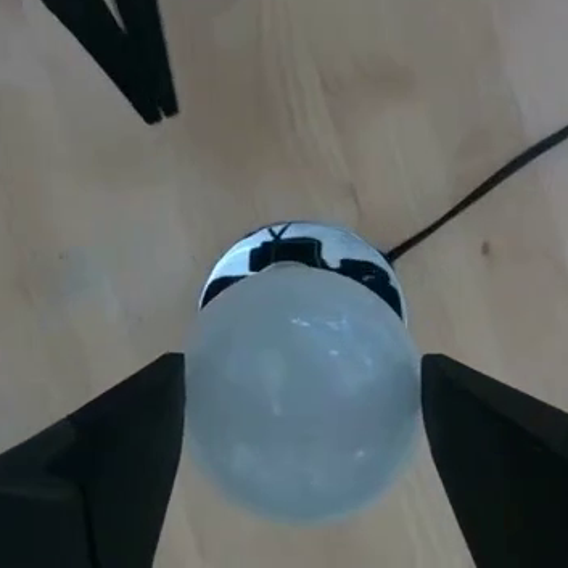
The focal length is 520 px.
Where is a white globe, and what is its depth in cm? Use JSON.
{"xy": [301, 353], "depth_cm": 10.8}
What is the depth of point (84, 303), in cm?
26.3
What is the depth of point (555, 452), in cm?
6.5
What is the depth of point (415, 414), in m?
0.108
